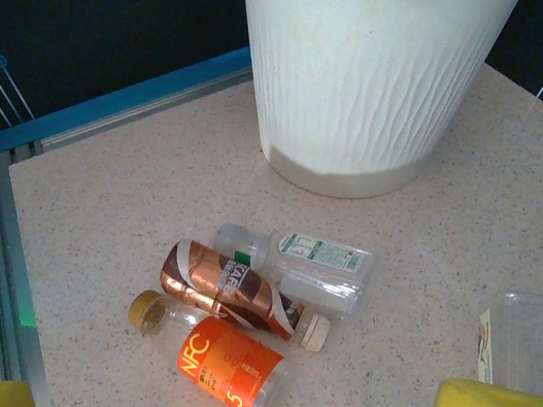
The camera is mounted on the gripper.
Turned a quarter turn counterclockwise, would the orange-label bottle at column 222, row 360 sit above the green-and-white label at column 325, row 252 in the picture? no
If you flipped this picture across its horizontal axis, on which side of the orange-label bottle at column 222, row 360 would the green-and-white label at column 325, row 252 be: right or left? right
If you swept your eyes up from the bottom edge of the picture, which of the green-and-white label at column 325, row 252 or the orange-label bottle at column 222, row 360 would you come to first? the orange-label bottle
